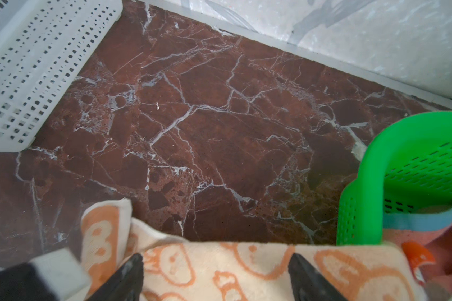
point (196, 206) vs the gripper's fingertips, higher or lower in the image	Higher
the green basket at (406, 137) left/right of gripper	Right
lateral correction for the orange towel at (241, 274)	2.4 centimeters right
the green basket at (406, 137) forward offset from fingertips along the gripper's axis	6.4 centimeters
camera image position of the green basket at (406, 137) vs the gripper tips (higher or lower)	Higher
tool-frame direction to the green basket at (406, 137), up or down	Up
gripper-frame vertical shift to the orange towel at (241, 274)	5.7 centimeters down
